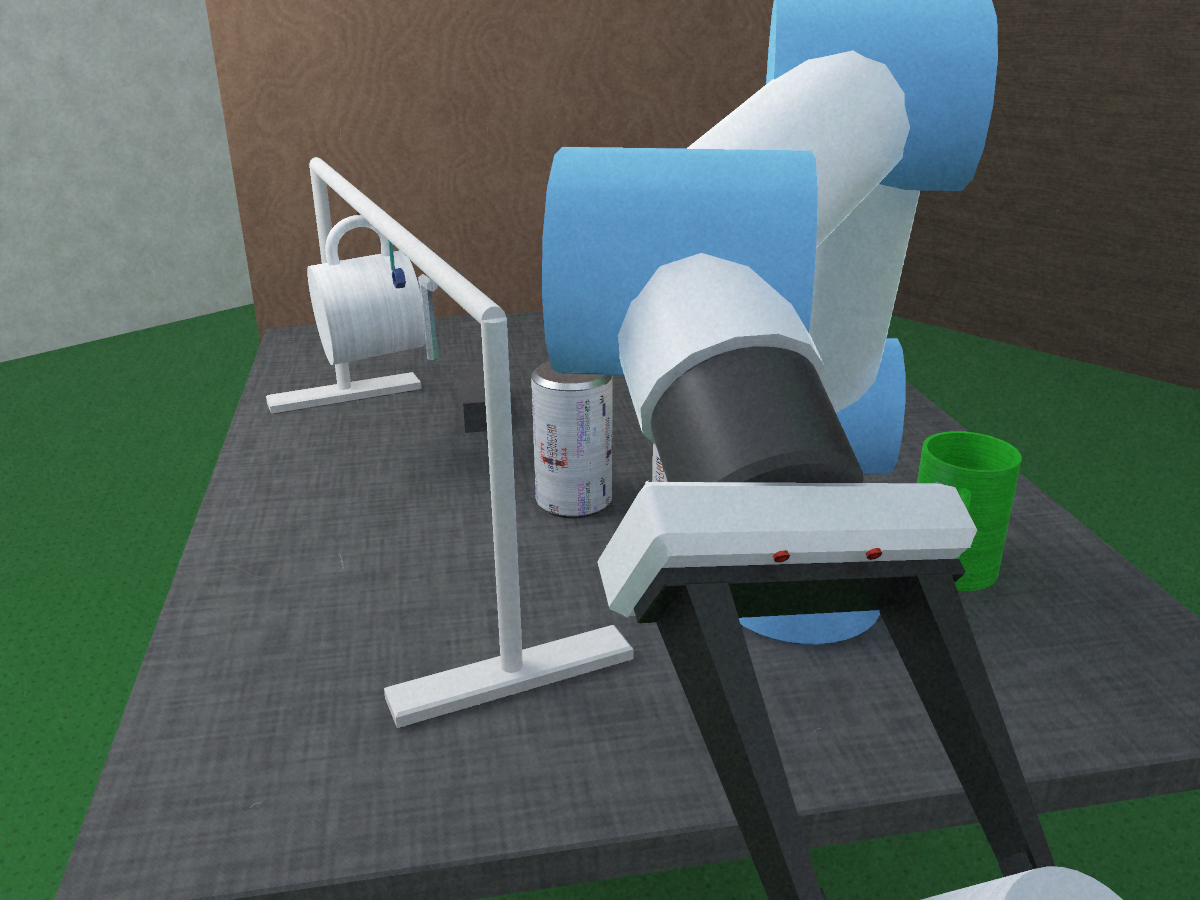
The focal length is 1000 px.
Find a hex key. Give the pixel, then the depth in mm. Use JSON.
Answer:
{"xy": [428, 316], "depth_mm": 671}

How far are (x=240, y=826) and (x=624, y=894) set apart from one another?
0.838m

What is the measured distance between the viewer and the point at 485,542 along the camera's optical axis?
804mm

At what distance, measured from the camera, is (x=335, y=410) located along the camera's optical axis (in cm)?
104.7

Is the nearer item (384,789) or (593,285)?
(593,285)

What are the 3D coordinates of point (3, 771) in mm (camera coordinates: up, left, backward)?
(-471, 874, -1460)

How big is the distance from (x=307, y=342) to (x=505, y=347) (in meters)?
0.765

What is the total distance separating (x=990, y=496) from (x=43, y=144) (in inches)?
119.44

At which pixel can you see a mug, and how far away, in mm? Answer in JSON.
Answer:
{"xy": [364, 301], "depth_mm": 821}

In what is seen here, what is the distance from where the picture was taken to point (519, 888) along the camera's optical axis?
531 millimetres

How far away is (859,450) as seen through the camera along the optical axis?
62.8 centimetres

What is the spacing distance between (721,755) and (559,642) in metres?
0.397

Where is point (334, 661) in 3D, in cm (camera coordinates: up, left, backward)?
(-14.1, 17.8, -66.7)

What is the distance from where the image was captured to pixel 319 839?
53.0cm

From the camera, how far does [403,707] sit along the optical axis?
1.991 feet

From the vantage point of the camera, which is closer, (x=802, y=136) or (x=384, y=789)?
(x=802, y=136)

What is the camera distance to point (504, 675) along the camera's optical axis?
2.080 feet

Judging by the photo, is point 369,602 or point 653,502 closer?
point 653,502

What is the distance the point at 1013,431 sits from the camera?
2.515 m
